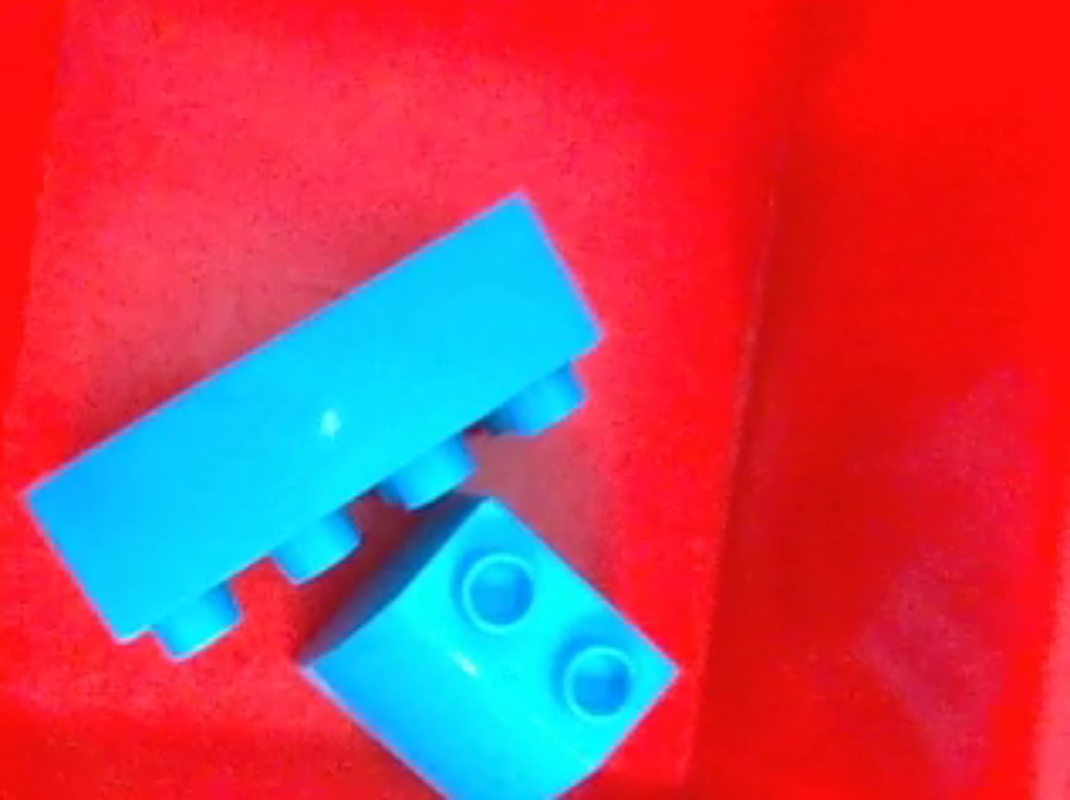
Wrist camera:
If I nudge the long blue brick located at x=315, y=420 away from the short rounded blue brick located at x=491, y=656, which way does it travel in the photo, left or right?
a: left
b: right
a
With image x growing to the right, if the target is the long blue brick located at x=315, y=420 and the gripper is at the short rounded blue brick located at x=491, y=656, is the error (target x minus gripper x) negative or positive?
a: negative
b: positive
a
